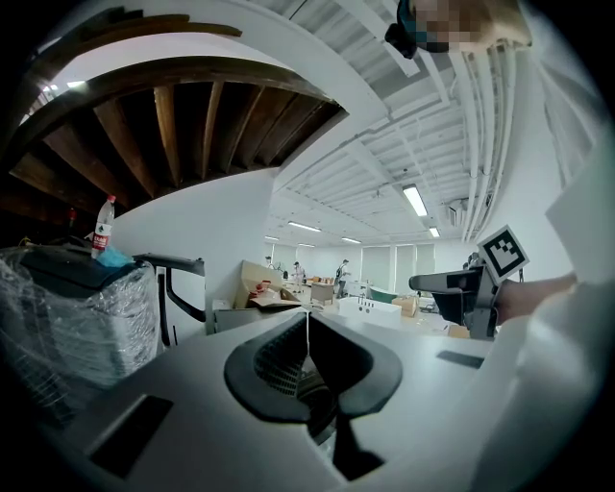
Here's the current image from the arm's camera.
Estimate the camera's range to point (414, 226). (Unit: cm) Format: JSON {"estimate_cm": 375.2}
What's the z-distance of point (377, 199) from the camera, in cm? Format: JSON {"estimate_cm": 269.9}
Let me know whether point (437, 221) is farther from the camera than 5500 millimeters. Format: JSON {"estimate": false}
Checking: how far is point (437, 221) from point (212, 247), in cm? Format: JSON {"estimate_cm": 490.9}
